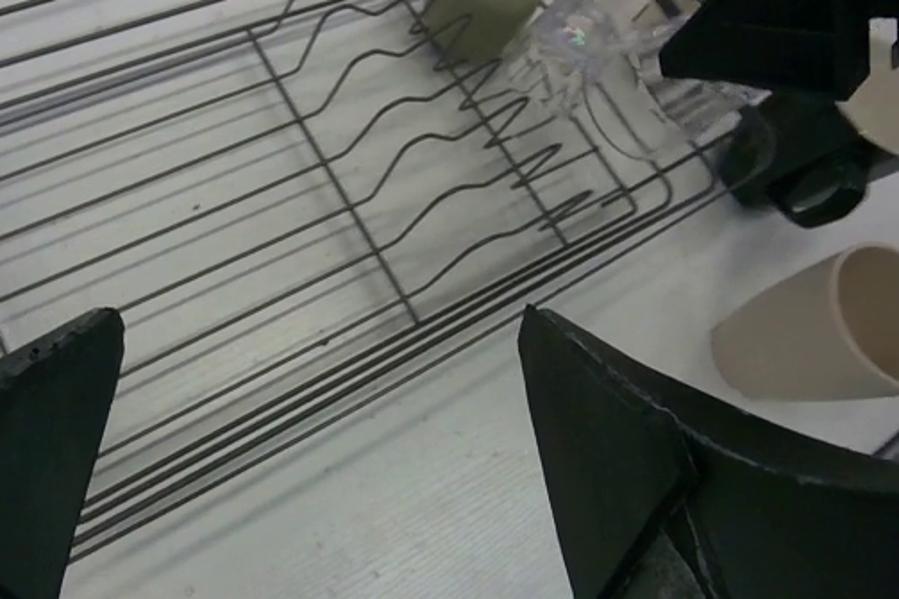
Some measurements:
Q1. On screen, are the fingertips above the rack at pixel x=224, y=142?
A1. no

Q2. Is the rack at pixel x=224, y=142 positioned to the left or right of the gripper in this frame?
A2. left

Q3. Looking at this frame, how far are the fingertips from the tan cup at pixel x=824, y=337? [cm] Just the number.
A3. 32.1

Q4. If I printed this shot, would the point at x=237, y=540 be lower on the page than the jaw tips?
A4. yes

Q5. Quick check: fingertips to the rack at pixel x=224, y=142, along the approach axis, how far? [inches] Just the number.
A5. 9.4

